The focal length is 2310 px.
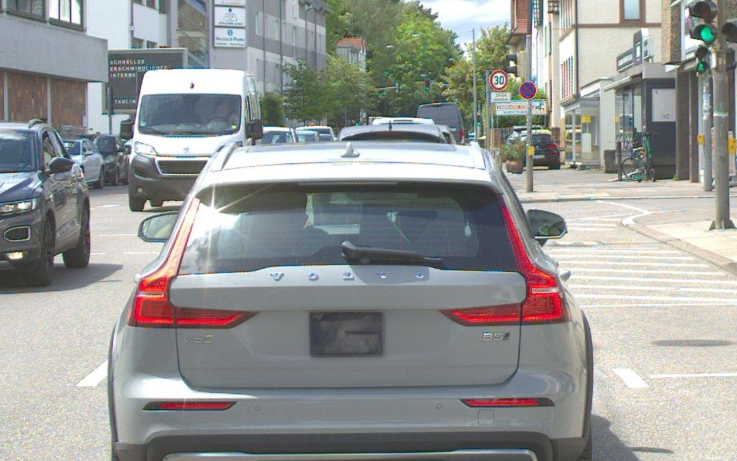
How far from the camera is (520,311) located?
317 inches

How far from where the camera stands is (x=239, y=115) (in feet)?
135

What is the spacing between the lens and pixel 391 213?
31.9 ft

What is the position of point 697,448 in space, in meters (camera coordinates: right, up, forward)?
(1.58, -1.04, 11.07)

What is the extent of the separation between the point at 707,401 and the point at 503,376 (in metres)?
5.18

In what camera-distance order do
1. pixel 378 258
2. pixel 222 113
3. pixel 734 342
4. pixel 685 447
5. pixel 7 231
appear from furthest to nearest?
1. pixel 222 113
2. pixel 7 231
3. pixel 734 342
4. pixel 685 447
5. pixel 378 258

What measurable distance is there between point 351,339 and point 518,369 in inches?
23.1

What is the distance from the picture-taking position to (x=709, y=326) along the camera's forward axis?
17.3 metres

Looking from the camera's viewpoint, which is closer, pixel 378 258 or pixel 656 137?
pixel 378 258

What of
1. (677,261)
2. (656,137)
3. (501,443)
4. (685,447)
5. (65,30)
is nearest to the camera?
(501,443)

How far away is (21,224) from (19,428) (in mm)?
9341

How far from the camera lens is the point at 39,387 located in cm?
1384

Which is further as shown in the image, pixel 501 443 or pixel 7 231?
pixel 7 231

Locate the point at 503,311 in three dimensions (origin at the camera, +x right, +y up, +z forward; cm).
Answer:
(47, -28, 802)

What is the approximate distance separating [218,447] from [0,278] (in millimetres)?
15177

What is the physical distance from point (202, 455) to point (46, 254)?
535 inches

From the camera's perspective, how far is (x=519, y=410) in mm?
8076

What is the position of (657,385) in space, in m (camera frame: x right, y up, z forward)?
(1.71, -0.92, 13.71)

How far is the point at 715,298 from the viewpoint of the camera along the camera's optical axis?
19982mm

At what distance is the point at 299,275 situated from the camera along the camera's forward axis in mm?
8535

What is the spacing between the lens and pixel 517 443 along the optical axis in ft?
26.2

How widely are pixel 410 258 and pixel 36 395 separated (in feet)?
14.1

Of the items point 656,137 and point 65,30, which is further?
point 65,30
